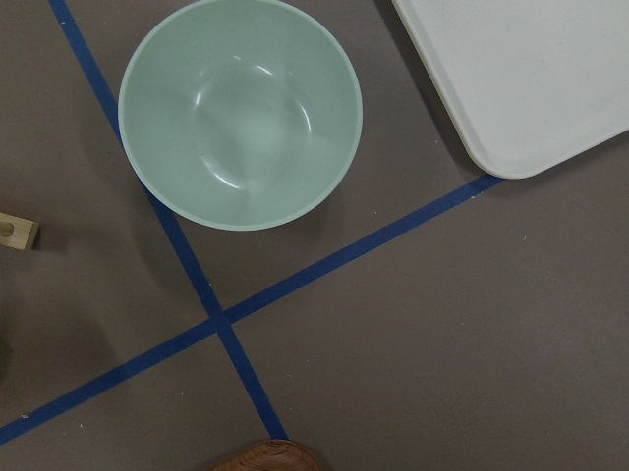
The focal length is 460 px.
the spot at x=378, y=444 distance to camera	29.9 centimetres
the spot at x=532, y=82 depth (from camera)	31.7 centimetres
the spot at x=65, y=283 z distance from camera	29.5 centimetres
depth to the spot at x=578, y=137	31.6 centimetres
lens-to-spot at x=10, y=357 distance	29.0 centimetres
